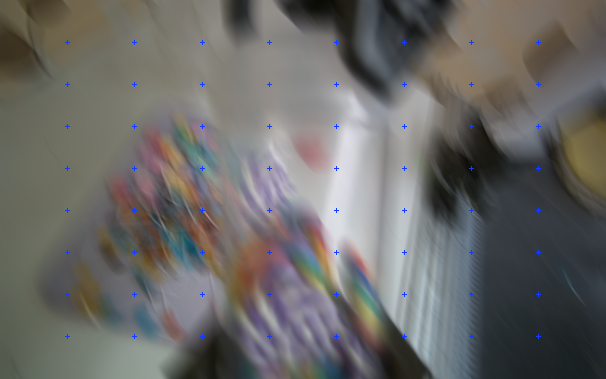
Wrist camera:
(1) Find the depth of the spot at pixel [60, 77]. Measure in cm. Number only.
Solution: 35.6
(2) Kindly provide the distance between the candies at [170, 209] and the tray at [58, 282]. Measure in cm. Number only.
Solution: 14.0
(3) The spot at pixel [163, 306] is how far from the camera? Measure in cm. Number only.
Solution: 27.5
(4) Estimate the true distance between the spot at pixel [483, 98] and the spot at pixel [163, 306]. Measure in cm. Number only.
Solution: 87.1
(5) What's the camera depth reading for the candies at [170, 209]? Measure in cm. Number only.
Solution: 31.1
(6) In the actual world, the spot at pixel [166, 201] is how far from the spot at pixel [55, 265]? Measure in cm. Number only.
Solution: 13.8
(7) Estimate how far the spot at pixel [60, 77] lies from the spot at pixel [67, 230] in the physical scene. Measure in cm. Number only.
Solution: 25.9
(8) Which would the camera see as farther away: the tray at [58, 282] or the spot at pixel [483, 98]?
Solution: spot at pixel [483, 98]
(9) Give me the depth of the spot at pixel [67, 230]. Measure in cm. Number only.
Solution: 28.1
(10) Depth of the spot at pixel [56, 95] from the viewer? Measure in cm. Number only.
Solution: 34.3
